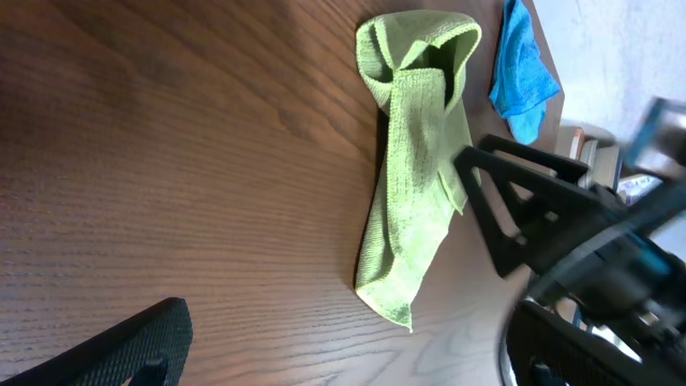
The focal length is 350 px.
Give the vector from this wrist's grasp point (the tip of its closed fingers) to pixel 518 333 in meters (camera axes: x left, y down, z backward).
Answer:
(-0.046, 0.003, 0.005)

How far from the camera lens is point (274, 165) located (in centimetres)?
21.5

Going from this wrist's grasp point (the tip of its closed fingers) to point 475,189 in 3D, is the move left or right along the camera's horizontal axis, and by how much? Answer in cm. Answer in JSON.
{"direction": "right", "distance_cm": 8.1}

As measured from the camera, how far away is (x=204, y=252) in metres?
0.188

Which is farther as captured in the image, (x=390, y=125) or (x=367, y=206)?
(x=367, y=206)

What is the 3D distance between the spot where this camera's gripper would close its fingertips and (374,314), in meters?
0.256

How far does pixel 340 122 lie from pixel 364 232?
0.099 metres

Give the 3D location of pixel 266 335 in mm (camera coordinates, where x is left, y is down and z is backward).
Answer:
(53, 94, -232)

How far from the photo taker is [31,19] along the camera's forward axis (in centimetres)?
12.3

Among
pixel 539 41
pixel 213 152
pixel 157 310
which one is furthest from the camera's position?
pixel 539 41

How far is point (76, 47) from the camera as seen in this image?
133 millimetres

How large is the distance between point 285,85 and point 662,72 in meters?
0.933

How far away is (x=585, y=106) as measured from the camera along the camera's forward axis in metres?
1.005

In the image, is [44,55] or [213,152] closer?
[44,55]

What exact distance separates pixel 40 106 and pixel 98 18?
4.1 centimetres

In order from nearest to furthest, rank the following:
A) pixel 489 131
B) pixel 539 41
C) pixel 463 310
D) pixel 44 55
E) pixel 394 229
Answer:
pixel 44 55
pixel 394 229
pixel 489 131
pixel 463 310
pixel 539 41

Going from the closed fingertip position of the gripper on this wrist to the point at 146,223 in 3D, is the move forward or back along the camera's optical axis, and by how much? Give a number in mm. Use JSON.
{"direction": "forward", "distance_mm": 68}

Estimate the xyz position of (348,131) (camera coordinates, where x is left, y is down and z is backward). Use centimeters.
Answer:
(-0.2, -4.7, -26.4)

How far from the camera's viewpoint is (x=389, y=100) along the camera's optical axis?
0.273 metres

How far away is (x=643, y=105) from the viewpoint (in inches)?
36.01

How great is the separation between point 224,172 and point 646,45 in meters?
0.872

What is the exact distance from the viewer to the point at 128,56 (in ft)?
0.481

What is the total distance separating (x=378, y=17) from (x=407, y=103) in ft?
0.218

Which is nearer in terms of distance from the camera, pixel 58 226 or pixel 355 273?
pixel 58 226

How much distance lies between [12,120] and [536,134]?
25.12 inches

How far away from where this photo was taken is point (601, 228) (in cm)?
17.7

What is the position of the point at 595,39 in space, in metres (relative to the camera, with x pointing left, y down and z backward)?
(-0.505, -0.313, -0.696)
